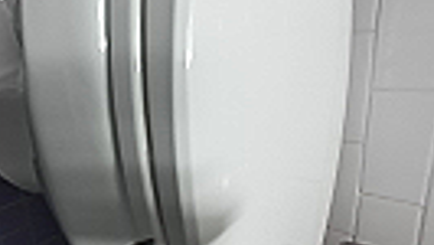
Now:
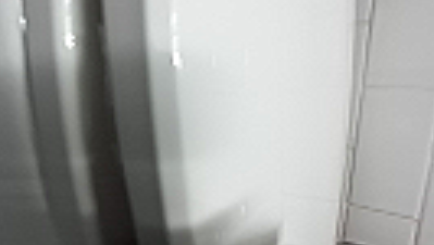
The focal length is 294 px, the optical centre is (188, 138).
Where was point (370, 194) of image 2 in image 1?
[379, 185]
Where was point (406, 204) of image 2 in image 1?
[411, 192]
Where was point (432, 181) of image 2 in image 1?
out of view
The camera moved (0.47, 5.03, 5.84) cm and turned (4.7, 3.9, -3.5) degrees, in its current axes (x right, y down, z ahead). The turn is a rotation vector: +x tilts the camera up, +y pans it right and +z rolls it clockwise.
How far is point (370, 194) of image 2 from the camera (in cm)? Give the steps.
In image 1: (379, 185)
Lens distortion: small
With the camera's turn undone = (379, 185) rotated by (-4.7, -3.9, 3.5) degrees = (351, 218)
Parallax in y = 218 − 194 = 24 px
Pixels from centre = 218 − 138 = 80 px
Depth = (focal length × move down − pixels from centre × move ahead) ÷ parallax = (294 × 5.03 − 80 × 5.84) ÷ 24 = (1478.82 − 467.2) ÷ 24 = 1011.62 ÷ 24 = 42.2 cm
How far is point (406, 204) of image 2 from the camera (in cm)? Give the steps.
In image 1: (411, 192)
Lens distortion: small
With the camera's turn undone = (411, 192) rotated by (-4.7, -3.9, 3.5) degrees = (381, 227)
Parallax in x = 381 − 406 = -25 px
Pixels from centre = 381 − 188 = 193 px
Depth = (focal length × move right − pixels from centre × move ahead) ÷ parallax = (294 × 0.47 − 193 × 5.84) ÷ (-25) = (138.18 − 1127.12) ÷ (-25) = -988.94 ÷ (-25) = 39.6 cm
